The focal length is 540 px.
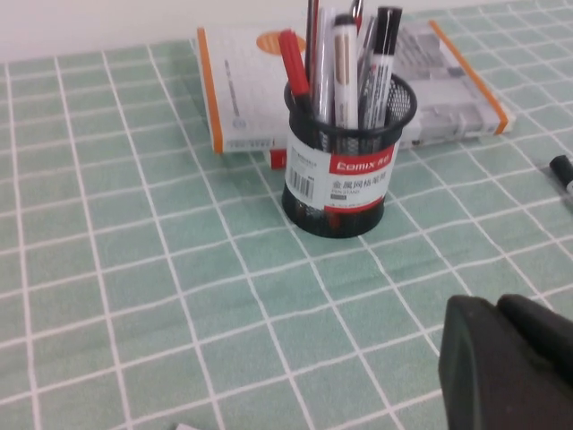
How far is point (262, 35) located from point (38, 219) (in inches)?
12.51

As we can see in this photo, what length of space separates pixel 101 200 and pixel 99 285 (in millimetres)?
96

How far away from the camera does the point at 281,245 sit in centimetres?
42.5

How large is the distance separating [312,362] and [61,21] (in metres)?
0.46

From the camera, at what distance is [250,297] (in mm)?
384

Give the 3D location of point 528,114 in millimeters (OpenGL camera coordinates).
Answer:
(262, 114, -579)

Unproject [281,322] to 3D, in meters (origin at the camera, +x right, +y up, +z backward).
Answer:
(0.000, -0.068, -0.370)

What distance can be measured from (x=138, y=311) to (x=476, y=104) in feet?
1.18

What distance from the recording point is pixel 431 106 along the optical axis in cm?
51.0

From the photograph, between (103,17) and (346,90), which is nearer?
(346,90)

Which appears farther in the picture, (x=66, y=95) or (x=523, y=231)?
(x=66, y=95)

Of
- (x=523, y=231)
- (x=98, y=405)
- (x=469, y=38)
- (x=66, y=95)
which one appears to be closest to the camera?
(x=98, y=405)

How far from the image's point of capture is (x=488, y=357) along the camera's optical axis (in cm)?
8.0

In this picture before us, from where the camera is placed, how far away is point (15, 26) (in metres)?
0.57

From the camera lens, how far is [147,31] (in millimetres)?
610

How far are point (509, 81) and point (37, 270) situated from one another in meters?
0.54

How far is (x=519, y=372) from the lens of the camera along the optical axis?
7.5 cm

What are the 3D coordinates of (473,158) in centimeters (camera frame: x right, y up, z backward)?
(18.3, 6.1, -51.9)

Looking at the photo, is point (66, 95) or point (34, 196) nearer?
point (34, 196)

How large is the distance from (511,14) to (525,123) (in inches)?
11.30

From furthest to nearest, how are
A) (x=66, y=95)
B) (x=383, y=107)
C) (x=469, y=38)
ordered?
(x=469, y=38), (x=66, y=95), (x=383, y=107)

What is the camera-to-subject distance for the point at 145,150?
1.679ft

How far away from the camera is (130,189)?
469mm
